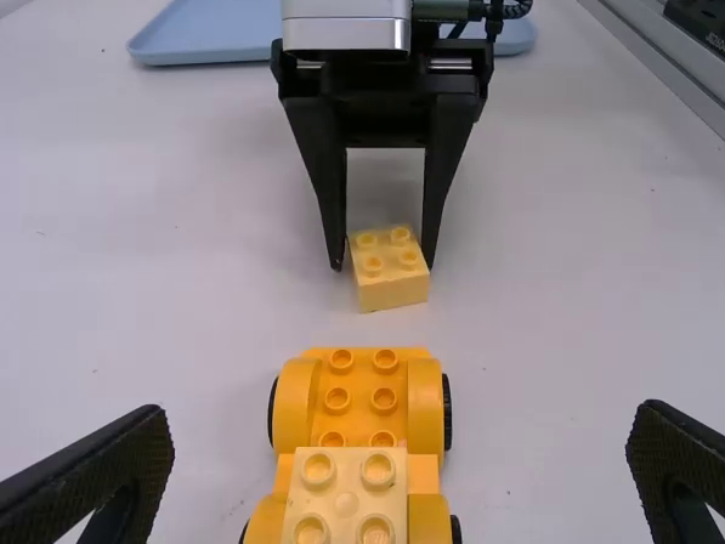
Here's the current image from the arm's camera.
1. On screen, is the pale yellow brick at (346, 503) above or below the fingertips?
In the shot, the pale yellow brick at (346, 503) is below the fingertips.
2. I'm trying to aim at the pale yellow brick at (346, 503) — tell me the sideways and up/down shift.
Adjust 1.4 cm to the left and 3.9 cm down.
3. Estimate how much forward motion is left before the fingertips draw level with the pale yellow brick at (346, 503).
That'd be 1.2 cm.
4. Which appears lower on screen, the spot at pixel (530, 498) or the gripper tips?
In the frame, the spot at pixel (530, 498) appears lower than the gripper tips.
